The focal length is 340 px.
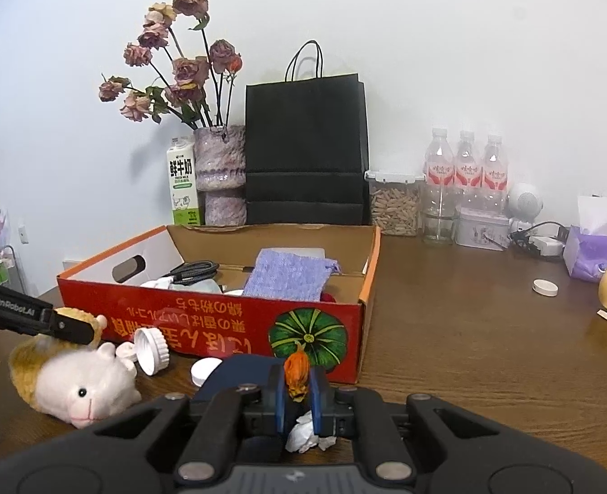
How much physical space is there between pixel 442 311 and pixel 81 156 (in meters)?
1.24

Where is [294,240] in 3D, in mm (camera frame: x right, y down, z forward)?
(-12, -9, 463)

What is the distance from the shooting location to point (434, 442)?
0.202 ft

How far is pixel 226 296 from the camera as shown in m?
0.24

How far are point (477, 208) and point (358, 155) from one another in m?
0.27

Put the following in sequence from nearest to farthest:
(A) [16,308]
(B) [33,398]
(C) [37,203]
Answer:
(A) [16,308] < (B) [33,398] < (C) [37,203]

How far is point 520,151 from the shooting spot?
62.4 centimetres

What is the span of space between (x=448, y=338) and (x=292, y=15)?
2.577 feet

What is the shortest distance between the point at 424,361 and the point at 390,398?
0.194ft

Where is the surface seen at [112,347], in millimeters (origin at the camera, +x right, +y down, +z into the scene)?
(-142, 70, 210)

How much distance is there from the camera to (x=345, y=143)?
637 millimetres

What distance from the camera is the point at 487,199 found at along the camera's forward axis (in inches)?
24.76

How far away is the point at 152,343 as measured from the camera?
9.71 inches

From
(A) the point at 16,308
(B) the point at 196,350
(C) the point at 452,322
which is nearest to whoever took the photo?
(A) the point at 16,308

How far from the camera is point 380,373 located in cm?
25.7

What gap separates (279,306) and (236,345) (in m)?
0.06

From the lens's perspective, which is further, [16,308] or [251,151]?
[251,151]

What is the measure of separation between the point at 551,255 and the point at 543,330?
34.3 cm

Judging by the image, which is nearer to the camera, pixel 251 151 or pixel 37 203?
pixel 251 151

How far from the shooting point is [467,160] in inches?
25.35

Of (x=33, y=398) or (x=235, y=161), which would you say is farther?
(x=235, y=161)

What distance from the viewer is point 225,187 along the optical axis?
743 mm

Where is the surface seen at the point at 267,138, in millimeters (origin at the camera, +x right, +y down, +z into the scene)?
(-75, -234, 690)
